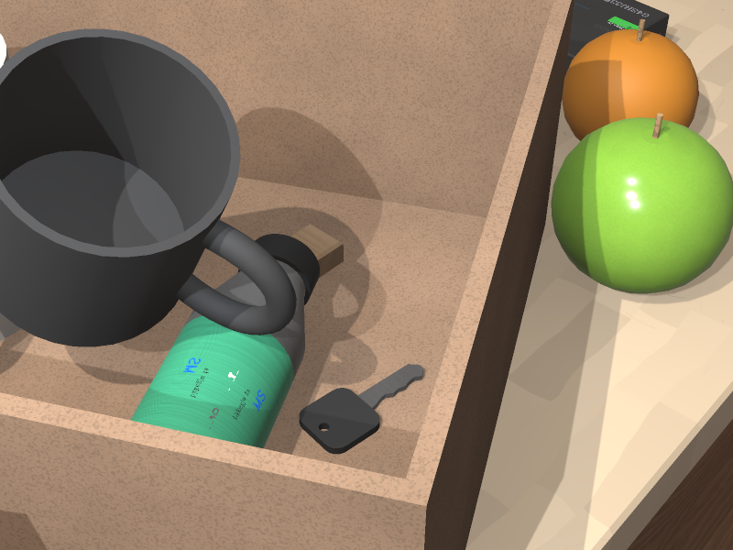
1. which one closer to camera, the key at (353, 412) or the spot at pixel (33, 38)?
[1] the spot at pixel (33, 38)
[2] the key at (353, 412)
[2] the key at (353, 412)
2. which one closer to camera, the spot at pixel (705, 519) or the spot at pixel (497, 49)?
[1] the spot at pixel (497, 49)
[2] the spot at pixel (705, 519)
[1] the spot at pixel (497, 49)
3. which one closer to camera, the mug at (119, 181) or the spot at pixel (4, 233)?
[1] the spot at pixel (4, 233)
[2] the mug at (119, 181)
[1] the spot at pixel (4, 233)
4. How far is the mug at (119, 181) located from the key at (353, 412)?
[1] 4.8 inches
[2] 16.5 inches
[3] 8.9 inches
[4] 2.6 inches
[1] 4.8 inches
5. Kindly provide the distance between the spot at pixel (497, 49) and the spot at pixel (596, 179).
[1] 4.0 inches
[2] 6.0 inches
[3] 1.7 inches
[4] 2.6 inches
[4] 2.6 inches
